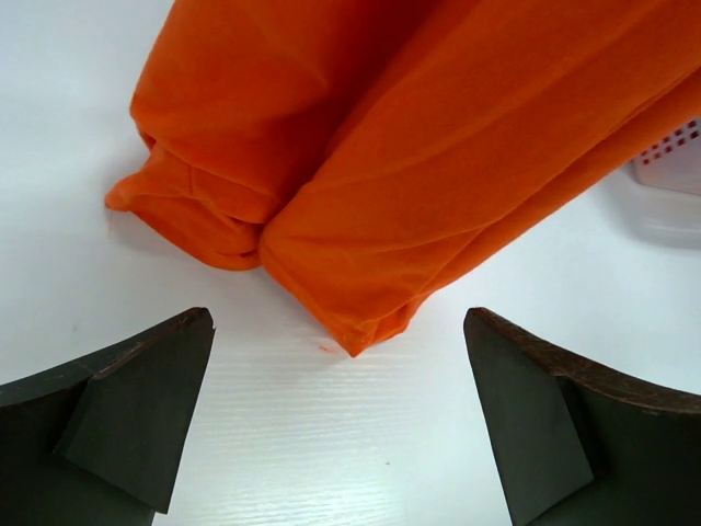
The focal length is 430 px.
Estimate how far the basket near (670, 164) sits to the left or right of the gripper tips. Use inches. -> 12.7 in to the right
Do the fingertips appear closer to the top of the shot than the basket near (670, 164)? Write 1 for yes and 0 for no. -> 0
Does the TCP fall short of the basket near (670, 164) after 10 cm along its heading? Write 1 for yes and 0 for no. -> 1
